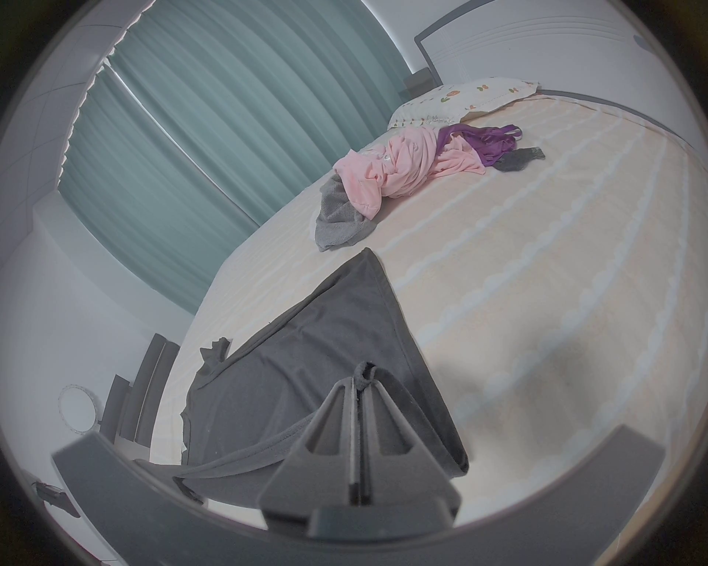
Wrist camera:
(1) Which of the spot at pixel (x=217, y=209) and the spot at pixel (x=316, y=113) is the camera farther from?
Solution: spot at pixel (x=217, y=209)
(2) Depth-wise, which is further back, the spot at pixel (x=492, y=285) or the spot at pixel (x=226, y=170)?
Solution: spot at pixel (x=226, y=170)
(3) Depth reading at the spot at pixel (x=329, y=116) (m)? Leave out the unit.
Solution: 1.067
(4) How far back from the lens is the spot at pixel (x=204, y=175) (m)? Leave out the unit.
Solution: 1.139
